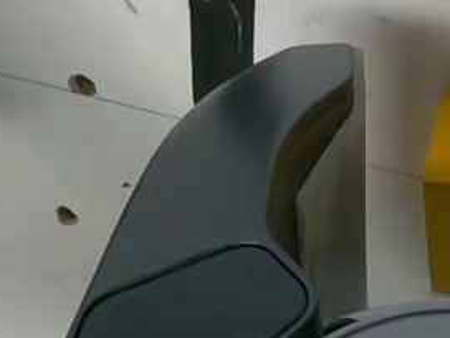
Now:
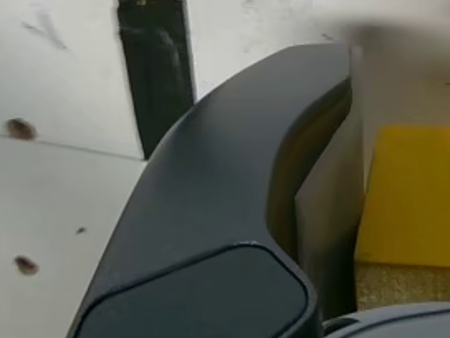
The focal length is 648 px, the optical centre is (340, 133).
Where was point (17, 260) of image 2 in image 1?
[59, 210]
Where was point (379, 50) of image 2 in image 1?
[428, 35]
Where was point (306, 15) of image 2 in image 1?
out of view
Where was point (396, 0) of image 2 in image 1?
out of view
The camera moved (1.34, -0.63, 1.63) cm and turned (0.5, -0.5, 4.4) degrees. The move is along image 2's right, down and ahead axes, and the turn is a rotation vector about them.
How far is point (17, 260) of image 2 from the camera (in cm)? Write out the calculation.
In image 1: (59, 210)
Lens distortion: small
With the camera's turn undone = (59, 210) rotated by (-0.5, 0.5, -4.4) degrees = (72, 237)
Parallax in x = 72 − 17 = 55 px
Pixels from centre = 72 − 340 = -268 px
Depth = (focal length × move right − pixels from centre × move ahead) ÷ parallax = (648 × 1.34 − (-268) × 1.63) ÷ 55 = (868.32 − (-436.84)) ÷ 55 = 1305.16 ÷ 55 = 23.7 cm
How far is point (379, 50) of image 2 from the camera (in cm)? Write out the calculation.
In image 1: (428, 35)
Lens distortion: small
With the camera's turn undone = (428, 35) rotated by (-0.5, 0.5, -4.4) degrees = (426, 34)
Parallax in x = 426 − 379 = 47 px
Pixels from centre = 426 − 340 = 86 px
Depth = (focal length × move right − pixels from centre × move ahead) ÷ parallax = (648 × 1.34 − 86 × 1.63) ÷ 47 = (868.32 − 140.18) ÷ 47 = 728.14 ÷ 47 = 15.5 cm
